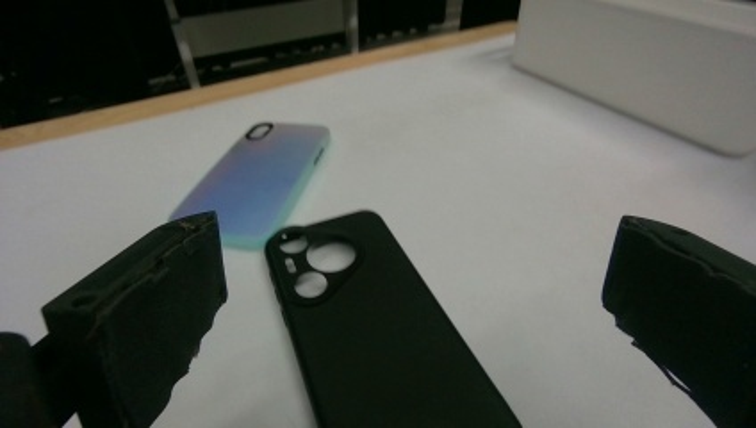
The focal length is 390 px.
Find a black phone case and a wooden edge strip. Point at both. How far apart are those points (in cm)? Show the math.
Black phone case: pixel (394, 375), depth ≈ 16.8 cm
Wooden edge strip: pixel (123, 113), depth ≈ 41.3 cm
Offset across the image ≈ 33.3 cm
Depth offset = 41.3 - 16.8 = 24.5 cm
Straight-line distance = sqrt(offset across the image^2 + depth offset^2) = sqrt(33.3^2 + 24.5^2) = 41.3 cm
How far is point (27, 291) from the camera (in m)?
0.214
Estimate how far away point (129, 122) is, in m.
0.397
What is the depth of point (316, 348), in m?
0.177
